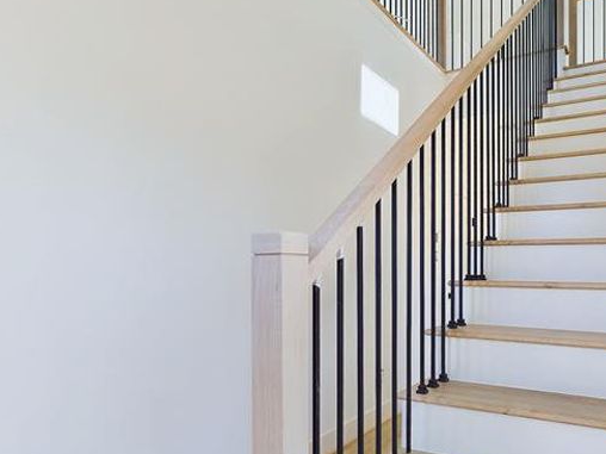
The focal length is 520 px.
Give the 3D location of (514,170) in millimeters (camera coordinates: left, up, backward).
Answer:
(-1119, 294, -2629)

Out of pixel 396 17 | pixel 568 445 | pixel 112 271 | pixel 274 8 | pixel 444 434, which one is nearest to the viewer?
pixel 568 445

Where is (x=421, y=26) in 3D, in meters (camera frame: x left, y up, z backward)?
(-0.97, 1.59, -4.15)

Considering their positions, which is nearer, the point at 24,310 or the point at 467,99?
the point at 24,310

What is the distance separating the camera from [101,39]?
6.02ft

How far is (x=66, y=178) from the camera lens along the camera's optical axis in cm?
173

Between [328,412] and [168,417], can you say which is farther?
[328,412]

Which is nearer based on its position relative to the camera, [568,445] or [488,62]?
[568,445]

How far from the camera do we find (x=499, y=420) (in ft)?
4.59

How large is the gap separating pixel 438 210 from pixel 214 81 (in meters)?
2.59

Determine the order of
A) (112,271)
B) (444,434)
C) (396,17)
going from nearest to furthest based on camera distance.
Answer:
(444,434)
(112,271)
(396,17)

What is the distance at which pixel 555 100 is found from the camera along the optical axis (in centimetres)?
332

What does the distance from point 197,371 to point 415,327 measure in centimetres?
230

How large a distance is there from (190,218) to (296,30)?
1.16m

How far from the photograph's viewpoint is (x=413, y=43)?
3881 mm

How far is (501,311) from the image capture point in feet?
6.17

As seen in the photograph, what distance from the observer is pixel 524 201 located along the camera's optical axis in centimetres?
244

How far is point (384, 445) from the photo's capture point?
7.56 feet

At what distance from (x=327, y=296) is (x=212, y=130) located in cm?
114

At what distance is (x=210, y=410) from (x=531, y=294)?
4.34ft

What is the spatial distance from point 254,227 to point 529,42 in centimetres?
202

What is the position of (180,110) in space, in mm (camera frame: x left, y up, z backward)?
(436, 433, -2076)

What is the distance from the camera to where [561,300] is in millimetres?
1735
